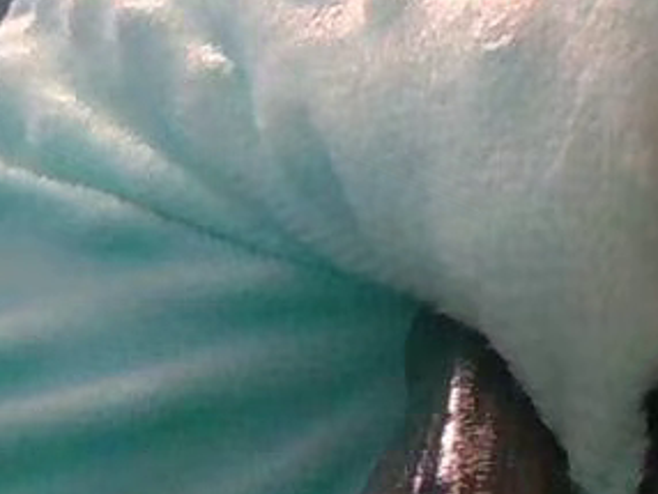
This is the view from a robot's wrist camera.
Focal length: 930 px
the spot at pixel (509,364) camera distance (mm): 69
the spot at pixel (412,175) camera distance (mm): 79
the spot at pixel (132,196) camera distance (mm): 116
the spot at pixel (523,290) camera distance (mm): 68
the spot at pixel (339,122) camera distance (mm): 88
the spot at pixel (31,242) camera distance (mm): 120
depth to the spot at pixel (449,205) (mm): 74
estimated 3D distance, the spot at pixel (132,196) to the spot at pixel (31,242) (mm): 14
